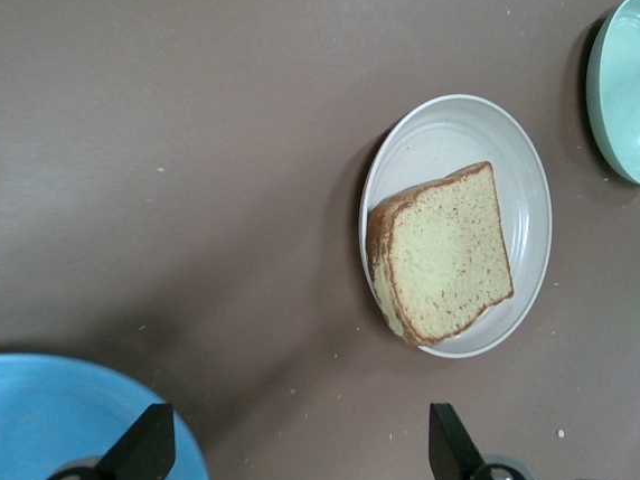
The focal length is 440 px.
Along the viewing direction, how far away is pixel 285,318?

Roughly 28.5 cm.

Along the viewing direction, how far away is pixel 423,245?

Roughly 29.2 cm.

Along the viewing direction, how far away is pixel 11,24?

Roughly 21.4 cm.

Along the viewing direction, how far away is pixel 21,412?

Roughly 20.8 cm.

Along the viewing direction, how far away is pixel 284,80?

Roughly 28.1 cm.

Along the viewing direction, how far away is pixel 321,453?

Roughly 30.0 cm.

